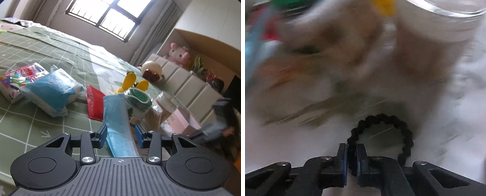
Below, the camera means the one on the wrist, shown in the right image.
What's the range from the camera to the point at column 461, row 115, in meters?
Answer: Roughly 0.178 m from the viewpoint.
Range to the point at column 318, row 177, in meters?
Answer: 0.081 m or so.
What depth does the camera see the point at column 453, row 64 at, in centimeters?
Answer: Somewhere near 17.1 cm.
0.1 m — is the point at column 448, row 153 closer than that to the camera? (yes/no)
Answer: No
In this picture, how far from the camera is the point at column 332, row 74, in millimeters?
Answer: Depth: 202 mm.
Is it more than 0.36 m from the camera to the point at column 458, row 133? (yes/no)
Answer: No
